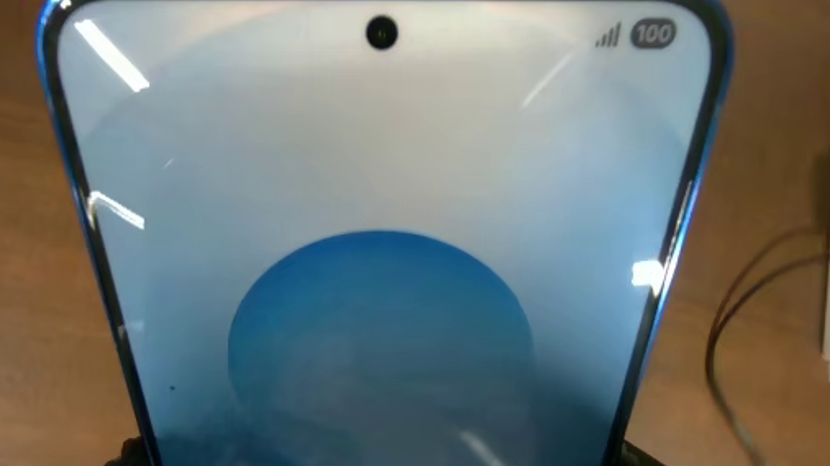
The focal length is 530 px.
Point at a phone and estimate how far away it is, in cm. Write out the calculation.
Pixel: (383, 164)
Edges: (99, 280), (668, 280)
Apparent size = 668 - 99 = 569 px
True size: about 7.9 cm
Distance from the camera = focal length * true size / apparent size = 530 * 7.9 / 569 = 7.4 cm
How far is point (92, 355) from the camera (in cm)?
33.8
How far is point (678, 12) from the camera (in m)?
0.060
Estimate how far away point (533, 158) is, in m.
0.067
